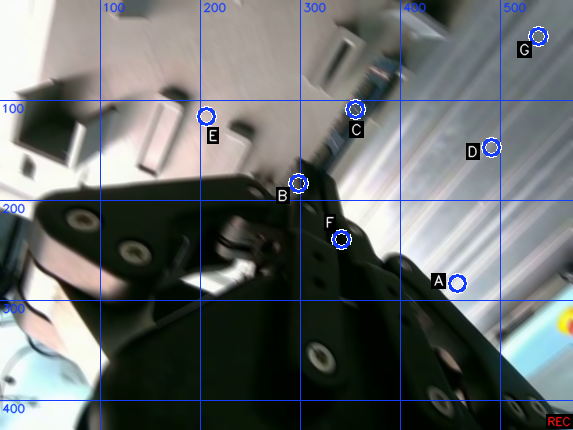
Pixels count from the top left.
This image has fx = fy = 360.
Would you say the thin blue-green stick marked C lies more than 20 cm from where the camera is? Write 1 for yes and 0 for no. 0
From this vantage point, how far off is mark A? 32 cm
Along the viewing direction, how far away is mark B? 15 cm
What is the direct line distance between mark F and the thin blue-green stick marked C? 7 cm
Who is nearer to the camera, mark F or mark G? mark F
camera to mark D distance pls 26 cm
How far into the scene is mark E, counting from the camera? 23 cm
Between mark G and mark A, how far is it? 20 cm
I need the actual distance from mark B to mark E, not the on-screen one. 12 cm
